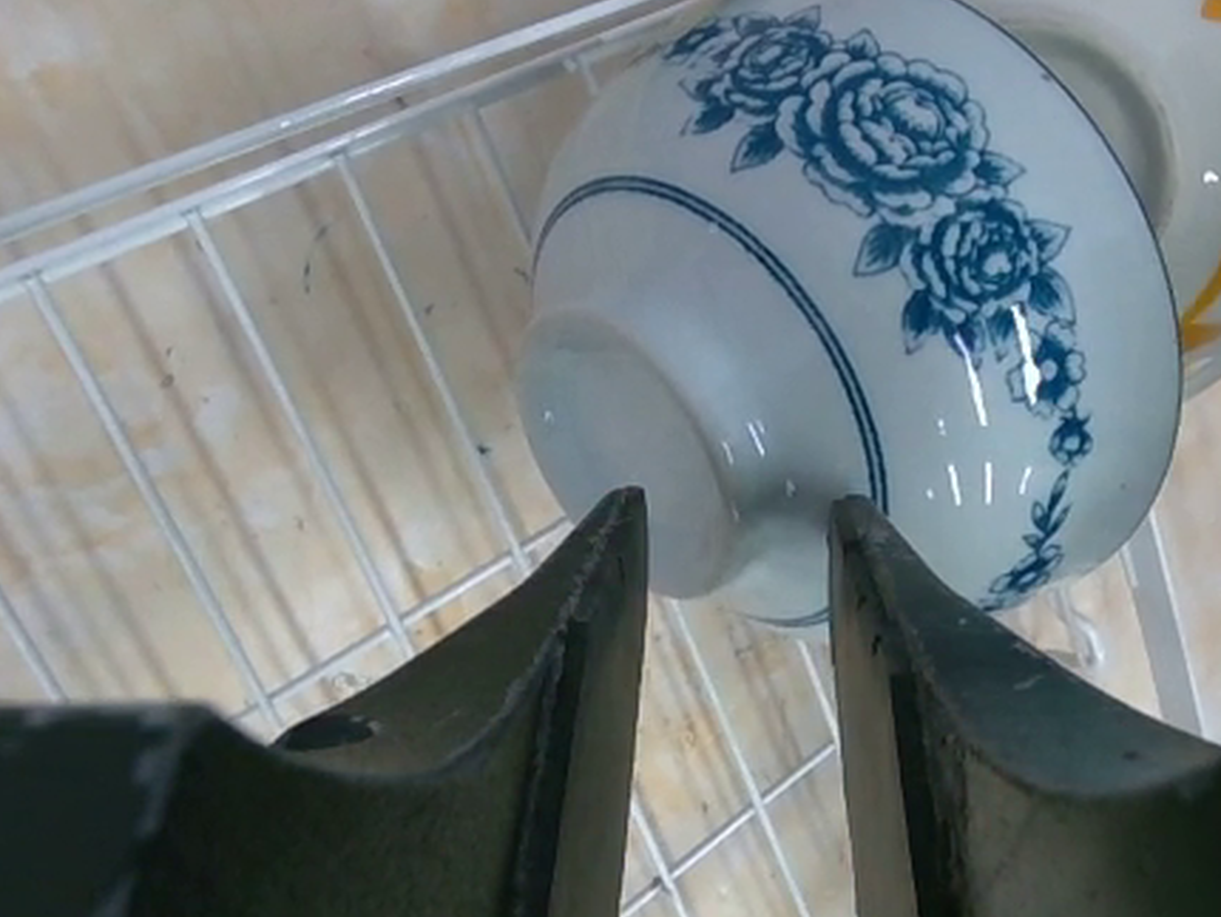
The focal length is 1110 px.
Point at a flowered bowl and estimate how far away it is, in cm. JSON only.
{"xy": [847, 259], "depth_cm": 14.2}
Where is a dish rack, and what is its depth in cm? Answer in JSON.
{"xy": [72, 316], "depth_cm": 21.7}
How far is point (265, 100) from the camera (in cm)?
23.2
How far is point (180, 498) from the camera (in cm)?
22.9
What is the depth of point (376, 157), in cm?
24.5
